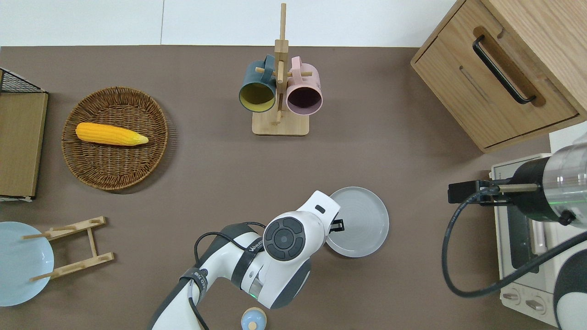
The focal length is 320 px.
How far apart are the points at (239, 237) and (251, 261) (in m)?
0.05
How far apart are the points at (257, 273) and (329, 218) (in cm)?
17.9
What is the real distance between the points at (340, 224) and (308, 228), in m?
0.23
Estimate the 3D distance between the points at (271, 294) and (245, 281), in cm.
5.1
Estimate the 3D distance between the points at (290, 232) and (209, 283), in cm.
16.4
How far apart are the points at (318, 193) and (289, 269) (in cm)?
18.9
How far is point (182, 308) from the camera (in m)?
0.45
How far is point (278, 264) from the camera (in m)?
0.51
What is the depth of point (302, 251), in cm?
50.9
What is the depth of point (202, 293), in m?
0.51
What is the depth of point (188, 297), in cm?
47.0
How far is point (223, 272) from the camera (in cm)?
56.6
